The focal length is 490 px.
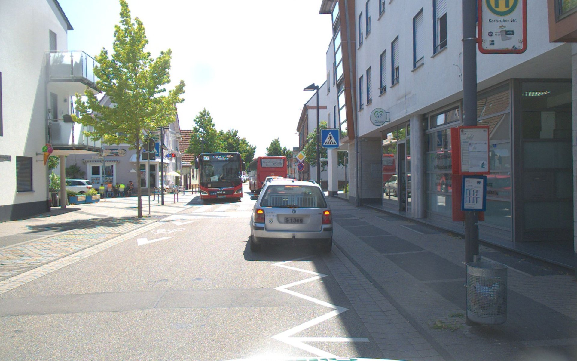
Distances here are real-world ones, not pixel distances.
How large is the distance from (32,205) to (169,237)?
10.9m

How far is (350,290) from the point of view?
6790 millimetres

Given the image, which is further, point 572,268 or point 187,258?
point 187,258

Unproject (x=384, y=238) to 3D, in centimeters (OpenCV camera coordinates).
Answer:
(224, 142, 1190)

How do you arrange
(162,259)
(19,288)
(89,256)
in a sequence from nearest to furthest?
1. (19,288)
2. (162,259)
3. (89,256)

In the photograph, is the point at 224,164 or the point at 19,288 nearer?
the point at 19,288

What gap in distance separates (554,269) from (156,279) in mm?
6033

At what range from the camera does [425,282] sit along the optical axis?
697cm

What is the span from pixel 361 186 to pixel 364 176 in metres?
0.47

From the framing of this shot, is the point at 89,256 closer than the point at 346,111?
Yes

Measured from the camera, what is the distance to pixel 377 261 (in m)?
8.90

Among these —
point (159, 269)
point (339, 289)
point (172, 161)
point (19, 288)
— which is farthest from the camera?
point (172, 161)

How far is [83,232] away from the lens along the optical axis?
14929 millimetres

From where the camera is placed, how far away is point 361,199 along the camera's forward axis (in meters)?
23.3

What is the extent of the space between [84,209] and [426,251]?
1974 cm

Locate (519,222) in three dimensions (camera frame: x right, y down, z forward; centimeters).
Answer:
(439, 83, 943)

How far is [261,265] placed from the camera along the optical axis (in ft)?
28.2

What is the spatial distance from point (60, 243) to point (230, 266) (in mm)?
6235

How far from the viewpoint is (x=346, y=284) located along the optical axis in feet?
23.2

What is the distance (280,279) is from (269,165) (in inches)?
1290

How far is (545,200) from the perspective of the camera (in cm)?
955

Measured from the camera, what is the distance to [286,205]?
9.46 m

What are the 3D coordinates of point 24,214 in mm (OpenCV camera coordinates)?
(-10978, 1437, 19791)
